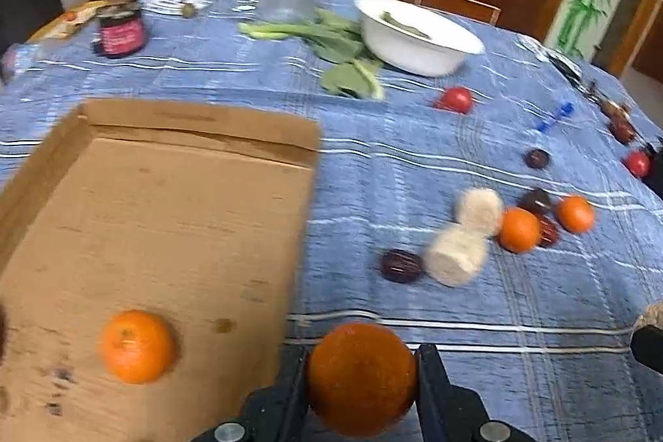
[request] If the only one of the dark reddish fruit at [402, 267] and the orange at [362, 381] left unmoved is the one nearest the lens, is the dark reddish fruit at [402, 267] left unmoved?
A. no B. yes
[reply] A.
[request] Would taping a card over the left half of the image leave the cardboard box at [168, 208] mostly uncovered?
A. yes B. no
[reply] B.
[request] If a torch held at the camera lights two identical objects, which ends up lit more weakly, the orange at [362, 381] or the dark reddish fruit at [402, 267]?
A. the dark reddish fruit B. the orange
[reply] A.
[request] Ranked by vertical place in the image, with rank 1 nearest the top edge, which of the orange at [362, 381] or the dark reddish fruit at [402, 267] has the lower-numbered rank?
A. the orange B. the dark reddish fruit
[reply] B.
[request] Sweeping a ruler's edge top-to-bottom across the picture, which object does it meet first, the orange at [362, 381] or the dark reddish fruit at [402, 267]?
A. the dark reddish fruit B. the orange
[reply] A.
